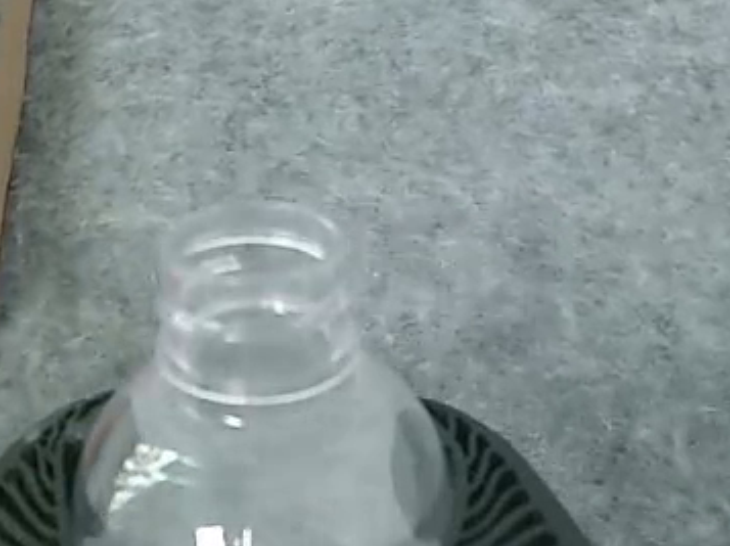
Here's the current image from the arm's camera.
Estimate how far point column 240, row 199 lies from point column 336, row 234 in the physical scene. -> 37 millimetres
How much distance separates the camera from point column 291, row 195? -> 253 millimetres
What is the distance between point column 720, row 131 and point column 489, row 491, measured point to point? -> 173 millimetres
i need the depth for point column 336, row 234 -> 231 millimetres
So how far away from us is point column 381, row 95 in this picture? -> 266 millimetres
